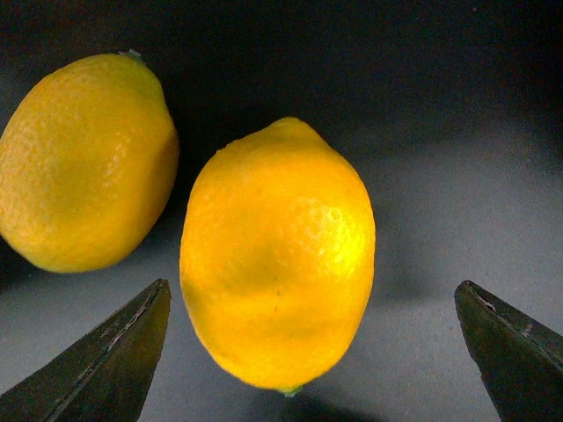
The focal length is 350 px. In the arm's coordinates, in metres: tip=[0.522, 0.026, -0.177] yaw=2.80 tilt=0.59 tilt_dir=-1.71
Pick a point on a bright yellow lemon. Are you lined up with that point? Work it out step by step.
Bright yellow lemon: at (277, 255)
Spot straight below the gripper: (309, 293)
Gap right in the image ≈ -0.008 m
Gap up in the image ≈ 0.011 m
Image right, in the arm's axes = (cos(yaw), sin(yaw)) = (cos(2.80), sin(2.80)) = (-0.942, 0.335)
Image up, in the arm's axes = (-sin(yaw), cos(yaw)) = (-0.335, -0.942)
Move = gap right × image right + gap up × image up = -0.008 × (-0.942, 0.335) + 0.011 × (-0.335, -0.942) = (0.004, -0.013) m
Target = tip + move = (0.522, 0.026) + (0.004, -0.013) = (0.526, 0.013) m
Distance to move = √(0.004² + (-0.013)²) = 0.014 m
Lined up (within 0.02 m)? 0.014 < 0.02, so yes
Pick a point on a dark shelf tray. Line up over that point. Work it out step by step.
Dark shelf tray: at (458, 176)
Spot straight below the gripper: (309, 293)
Gap right in the image ≈ 0.057 m
Gap up in the image ≈ 0.042 m
Image right, in the arm's axes = (cos(yaw), sin(yaw)) = (cos(2.80), sin(2.80)) = (-0.942, 0.335)
Image up, in the arm's axes = (-sin(yaw), cos(yaw)) = (-0.335, -0.942)
Move = gap right × image right + gap up × image up = 0.057 × (-0.942, 0.335) + 0.042 × (-0.335, -0.942) = (-0.068, -0.020) m
Target = tip + move = (0.522, 0.026) + (-0.068, -0.020) = (0.454, 0.006) m
Distance to move = √((-0.068)² + (-0.020)²) = 0.071 m
Lined up already (within 0.02 m)? 0.071 ≥ 0.02, so no
